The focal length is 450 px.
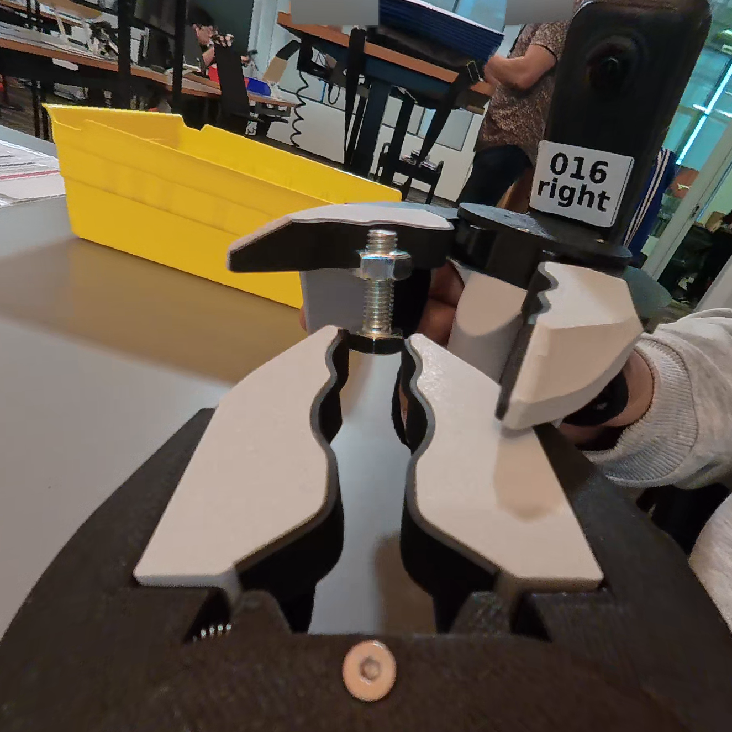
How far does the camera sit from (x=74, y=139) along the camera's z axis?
1.167ft

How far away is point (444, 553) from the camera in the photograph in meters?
0.07

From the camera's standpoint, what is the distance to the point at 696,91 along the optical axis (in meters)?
4.80

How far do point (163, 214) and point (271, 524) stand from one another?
377 millimetres

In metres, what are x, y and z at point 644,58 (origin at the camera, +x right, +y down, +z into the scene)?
(0.095, -0.105, 0.150)

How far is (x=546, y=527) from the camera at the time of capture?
0.228 ft

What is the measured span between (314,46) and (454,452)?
1.89 metres

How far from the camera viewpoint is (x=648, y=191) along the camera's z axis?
1.68m

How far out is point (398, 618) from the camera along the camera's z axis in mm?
185

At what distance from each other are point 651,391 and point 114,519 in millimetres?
247

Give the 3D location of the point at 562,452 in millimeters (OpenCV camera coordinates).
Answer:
(37, 17, 83)

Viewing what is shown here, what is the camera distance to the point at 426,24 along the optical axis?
1.42 m

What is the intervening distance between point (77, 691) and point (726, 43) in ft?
20.59

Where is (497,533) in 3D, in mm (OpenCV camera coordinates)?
(21, 26, 69)

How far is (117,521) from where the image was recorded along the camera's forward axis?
0.237ft

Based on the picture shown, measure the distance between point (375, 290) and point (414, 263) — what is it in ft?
0.13

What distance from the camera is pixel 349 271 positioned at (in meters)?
0.16

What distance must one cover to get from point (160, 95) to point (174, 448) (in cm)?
351.8
